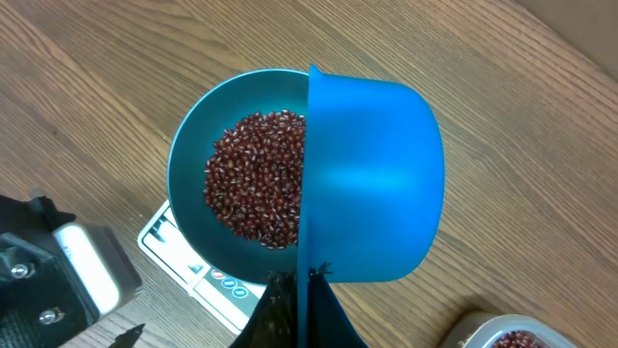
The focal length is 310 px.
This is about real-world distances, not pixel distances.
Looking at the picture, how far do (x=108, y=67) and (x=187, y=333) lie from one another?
30.5 cm

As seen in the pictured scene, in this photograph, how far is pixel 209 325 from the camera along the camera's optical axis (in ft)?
1.095

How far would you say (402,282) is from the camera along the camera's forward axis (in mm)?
336

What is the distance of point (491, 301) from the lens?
33.5 centimetres

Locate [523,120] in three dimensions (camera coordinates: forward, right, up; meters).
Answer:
(0.345, 0.242, 0.058)

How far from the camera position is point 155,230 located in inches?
12.64

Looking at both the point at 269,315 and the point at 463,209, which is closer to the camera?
the point at 269,315

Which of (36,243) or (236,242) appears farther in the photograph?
(236,242)

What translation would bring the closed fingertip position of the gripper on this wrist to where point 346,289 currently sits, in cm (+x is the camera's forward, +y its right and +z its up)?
(24.1, 4.3, -9.0)

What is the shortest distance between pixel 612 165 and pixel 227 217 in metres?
0.417

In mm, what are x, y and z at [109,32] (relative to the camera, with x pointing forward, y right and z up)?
(349, -221, 158)

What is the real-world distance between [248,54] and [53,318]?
0.983 ft

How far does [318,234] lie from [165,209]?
0.882ft

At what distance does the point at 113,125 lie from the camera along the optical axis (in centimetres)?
34.3

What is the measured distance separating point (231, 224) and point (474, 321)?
10.07 inches

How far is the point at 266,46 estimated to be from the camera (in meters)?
0.349

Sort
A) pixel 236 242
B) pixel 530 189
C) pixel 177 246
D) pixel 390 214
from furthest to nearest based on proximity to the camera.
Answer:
pixel 530 189 > pixel 177 246 > pixel 236 242 > pixel 390 214

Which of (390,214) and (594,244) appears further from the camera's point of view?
(594,244)

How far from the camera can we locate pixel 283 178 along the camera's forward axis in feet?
0.942

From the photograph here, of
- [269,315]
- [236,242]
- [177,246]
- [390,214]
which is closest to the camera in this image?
[269,315]

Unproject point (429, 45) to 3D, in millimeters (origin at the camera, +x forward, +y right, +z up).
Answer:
(349, 138, 142)

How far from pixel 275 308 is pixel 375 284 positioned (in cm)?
29.4

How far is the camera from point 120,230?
0.338 meters

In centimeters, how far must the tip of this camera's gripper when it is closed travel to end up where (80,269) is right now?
9.4

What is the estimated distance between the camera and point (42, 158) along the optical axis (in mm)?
341

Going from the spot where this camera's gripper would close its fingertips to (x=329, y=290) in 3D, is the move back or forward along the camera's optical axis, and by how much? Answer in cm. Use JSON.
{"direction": "back", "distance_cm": 1.7}

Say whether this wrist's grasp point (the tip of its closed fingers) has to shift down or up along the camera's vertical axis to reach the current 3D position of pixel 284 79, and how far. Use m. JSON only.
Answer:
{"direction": "up", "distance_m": 0.110}
